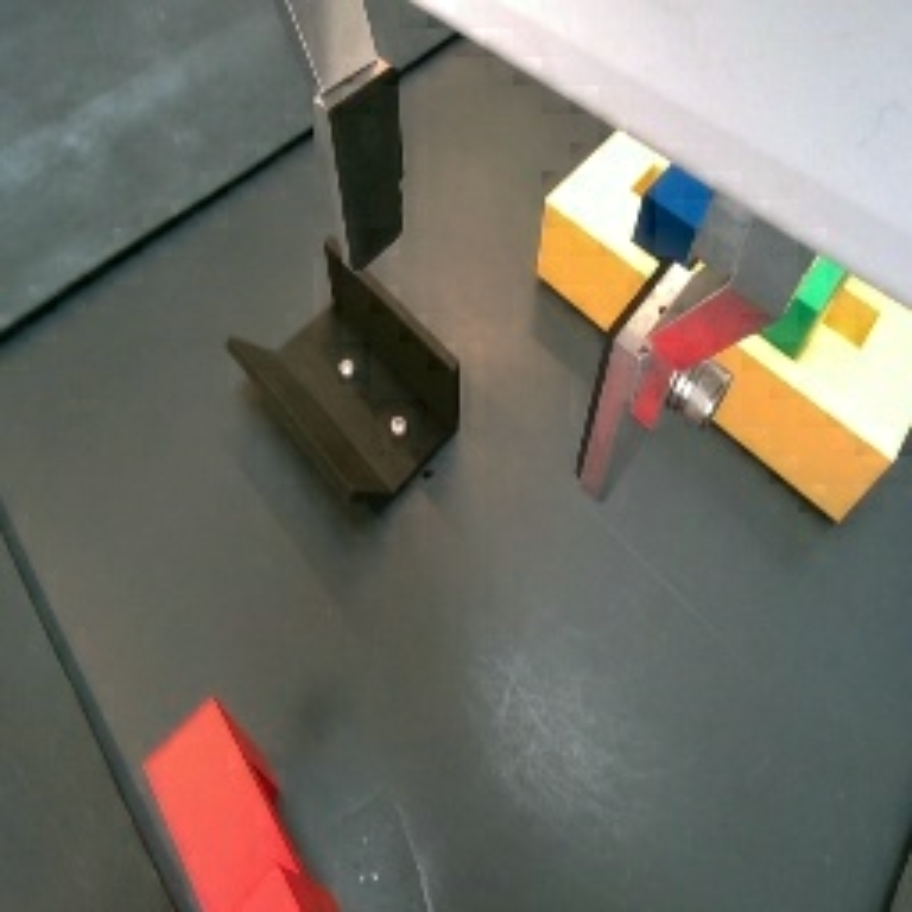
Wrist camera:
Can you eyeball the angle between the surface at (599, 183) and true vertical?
89°.
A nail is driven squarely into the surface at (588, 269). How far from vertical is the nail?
90°.
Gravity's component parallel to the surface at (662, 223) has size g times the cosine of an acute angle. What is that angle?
3°.
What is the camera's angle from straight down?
34°.
